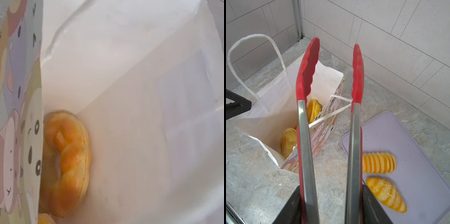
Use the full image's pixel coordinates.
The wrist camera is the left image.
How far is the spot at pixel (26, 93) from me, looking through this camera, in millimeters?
Roughly 108 mm.

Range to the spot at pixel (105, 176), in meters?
Roughly 0.295 m.

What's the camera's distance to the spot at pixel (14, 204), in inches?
Roughly 4.3 in.

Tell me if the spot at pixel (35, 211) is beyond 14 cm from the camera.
No.

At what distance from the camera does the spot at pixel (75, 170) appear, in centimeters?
Roughly 28.8 cm.

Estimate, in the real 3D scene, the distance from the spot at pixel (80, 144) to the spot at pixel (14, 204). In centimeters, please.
Roughly 18.8 cm.

